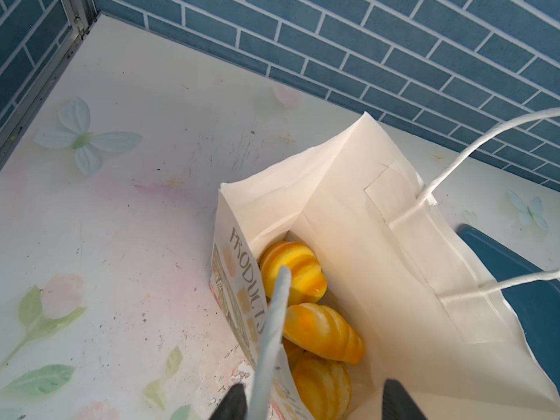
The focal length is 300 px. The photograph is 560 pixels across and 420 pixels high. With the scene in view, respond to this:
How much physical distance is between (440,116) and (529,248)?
0.317 metres

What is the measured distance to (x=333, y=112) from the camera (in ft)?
1.901

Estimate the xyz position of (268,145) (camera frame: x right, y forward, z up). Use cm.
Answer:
(-1.8, 50.8, 9.8)

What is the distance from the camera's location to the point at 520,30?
42.9cm

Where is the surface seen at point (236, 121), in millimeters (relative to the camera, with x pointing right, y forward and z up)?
(-70, 512, 135)

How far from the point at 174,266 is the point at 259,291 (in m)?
0.289

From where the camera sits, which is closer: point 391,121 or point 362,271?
point 362,271

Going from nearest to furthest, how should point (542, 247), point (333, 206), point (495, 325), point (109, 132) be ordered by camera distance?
1. point (495, 325)
2. point (333, 206)
3. point (109, 132)
4. point (542, 247)

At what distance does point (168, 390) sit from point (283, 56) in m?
0.515

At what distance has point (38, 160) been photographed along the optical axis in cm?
41.6

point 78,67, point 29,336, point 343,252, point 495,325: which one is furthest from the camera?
point 78,67

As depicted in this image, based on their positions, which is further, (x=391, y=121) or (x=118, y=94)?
(x=391, y=121)

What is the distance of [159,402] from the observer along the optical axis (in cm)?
33.3

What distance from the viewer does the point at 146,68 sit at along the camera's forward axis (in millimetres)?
514

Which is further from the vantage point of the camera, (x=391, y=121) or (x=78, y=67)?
(x=391, y=121)

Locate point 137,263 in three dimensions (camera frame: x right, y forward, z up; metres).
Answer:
(-0.170, 0.387, -0.062)

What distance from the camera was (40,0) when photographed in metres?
0.491

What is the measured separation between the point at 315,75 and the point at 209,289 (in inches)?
16.35

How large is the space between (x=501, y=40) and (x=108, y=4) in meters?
0.650

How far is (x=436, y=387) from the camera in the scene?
0.219m

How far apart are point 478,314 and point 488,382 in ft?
0.146

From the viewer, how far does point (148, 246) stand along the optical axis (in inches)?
15.67

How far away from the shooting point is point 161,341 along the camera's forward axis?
1.172 ft
